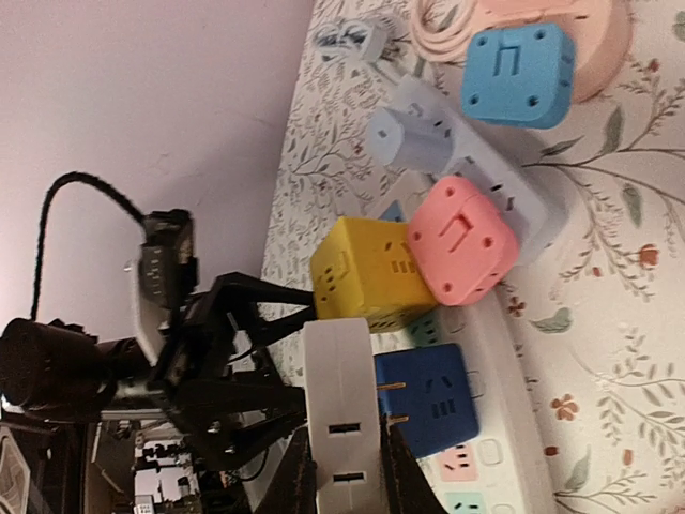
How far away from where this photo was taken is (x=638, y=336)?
134mm

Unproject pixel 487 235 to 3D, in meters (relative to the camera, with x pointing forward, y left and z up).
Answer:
(0.175, -0.072, 0.010)

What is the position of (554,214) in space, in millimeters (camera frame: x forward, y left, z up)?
(175, -114, 22)

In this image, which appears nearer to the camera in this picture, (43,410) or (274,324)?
(43,410)

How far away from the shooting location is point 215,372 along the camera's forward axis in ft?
0.777

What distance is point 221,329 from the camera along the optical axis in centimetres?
25.3

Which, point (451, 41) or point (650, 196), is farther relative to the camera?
point (451, 41)

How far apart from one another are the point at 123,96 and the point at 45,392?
1.747 ft

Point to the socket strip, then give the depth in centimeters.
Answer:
(513, 429), 16.9 centimeters

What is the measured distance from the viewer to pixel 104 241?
58.1 cm

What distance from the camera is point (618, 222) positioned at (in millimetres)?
148

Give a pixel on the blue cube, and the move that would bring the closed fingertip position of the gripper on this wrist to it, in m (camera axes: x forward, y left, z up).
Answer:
[428, 402], offset (0.085, -0.043, -0.025)

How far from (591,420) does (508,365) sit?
0.195ft

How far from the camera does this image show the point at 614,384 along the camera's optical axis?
0.142 m

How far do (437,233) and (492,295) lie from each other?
0.053 m

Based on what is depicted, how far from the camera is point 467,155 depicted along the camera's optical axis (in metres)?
0.208

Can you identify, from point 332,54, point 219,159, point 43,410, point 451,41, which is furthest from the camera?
point 219,159

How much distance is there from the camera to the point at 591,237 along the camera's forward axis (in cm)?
16.2

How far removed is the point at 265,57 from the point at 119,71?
26.4 centimetres
